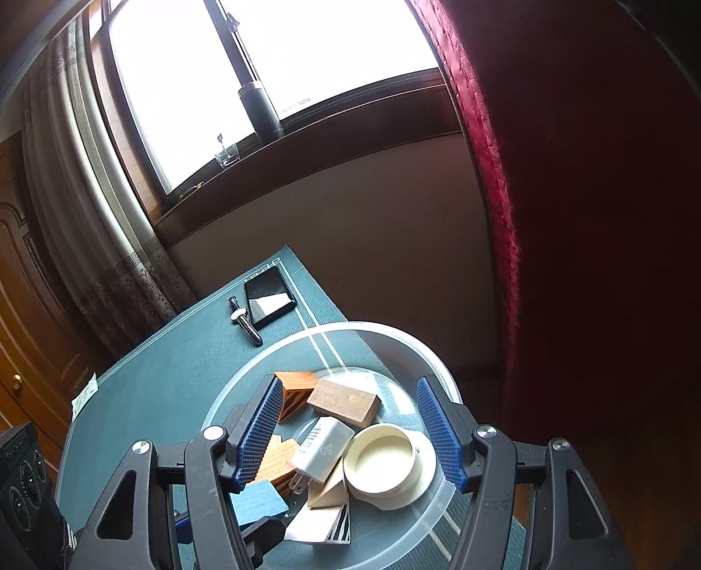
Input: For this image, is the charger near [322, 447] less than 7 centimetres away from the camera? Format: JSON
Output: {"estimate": false}
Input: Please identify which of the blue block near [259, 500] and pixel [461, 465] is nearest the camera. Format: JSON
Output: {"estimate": "pixel [461, 465]"}
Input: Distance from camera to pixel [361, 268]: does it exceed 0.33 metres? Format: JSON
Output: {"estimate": true}
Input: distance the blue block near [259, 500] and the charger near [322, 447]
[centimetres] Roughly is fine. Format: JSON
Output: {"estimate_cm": 6}
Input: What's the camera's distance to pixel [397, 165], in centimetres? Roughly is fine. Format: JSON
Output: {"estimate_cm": 53}
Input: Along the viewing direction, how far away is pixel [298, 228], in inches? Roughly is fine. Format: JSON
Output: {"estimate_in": 27}
